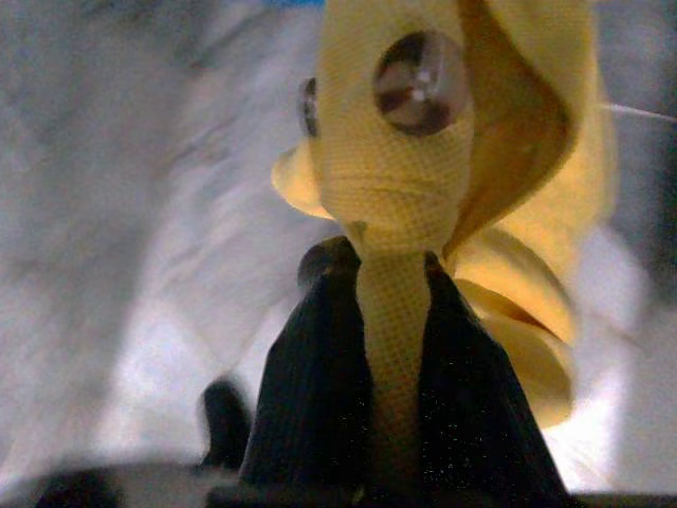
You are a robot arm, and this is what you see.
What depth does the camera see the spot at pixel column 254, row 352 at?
65.1 cm.

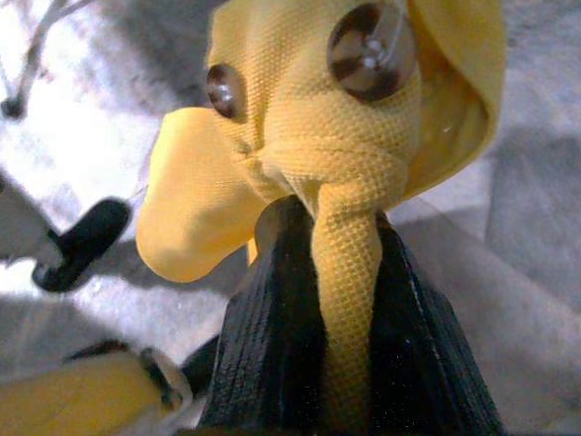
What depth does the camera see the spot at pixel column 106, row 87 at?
76.5 cm.

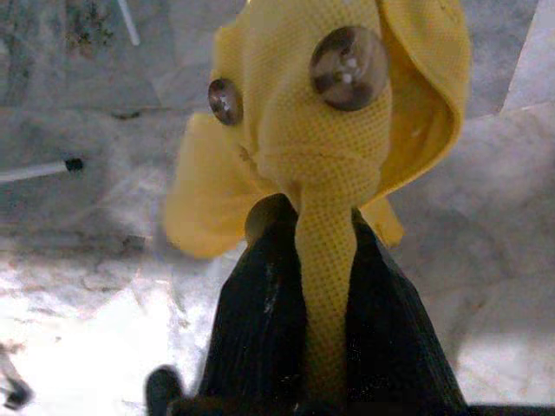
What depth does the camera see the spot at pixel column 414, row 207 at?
66.8 cm.

